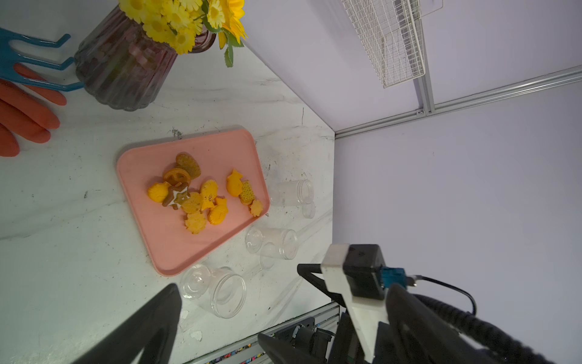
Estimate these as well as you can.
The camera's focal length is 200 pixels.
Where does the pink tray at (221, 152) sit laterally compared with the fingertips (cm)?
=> For the pink tray at (221, 152): 15.3 centimeters to the left.
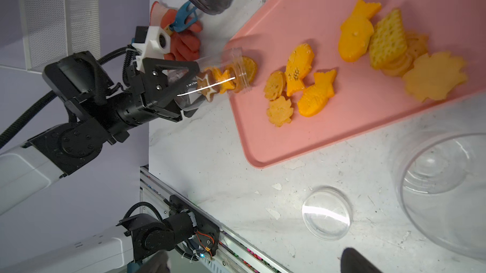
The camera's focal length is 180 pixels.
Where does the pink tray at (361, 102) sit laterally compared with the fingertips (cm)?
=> For the pink tray at (361, 102): 12.9 centimeters to the right.
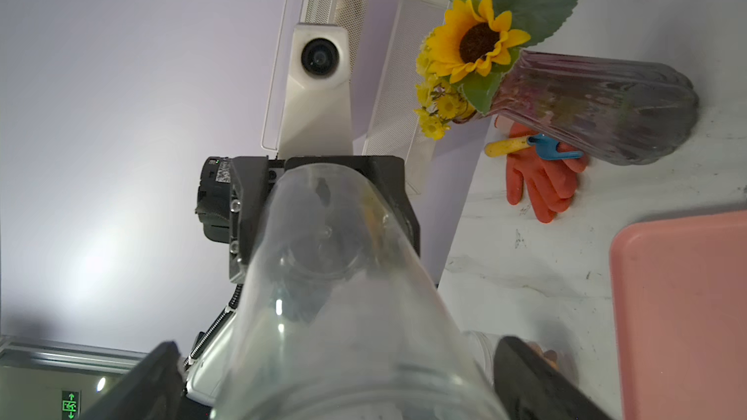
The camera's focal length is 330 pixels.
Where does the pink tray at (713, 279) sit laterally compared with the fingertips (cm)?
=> For the pink tray at (713, 279): 32.1 centimeters to the right.
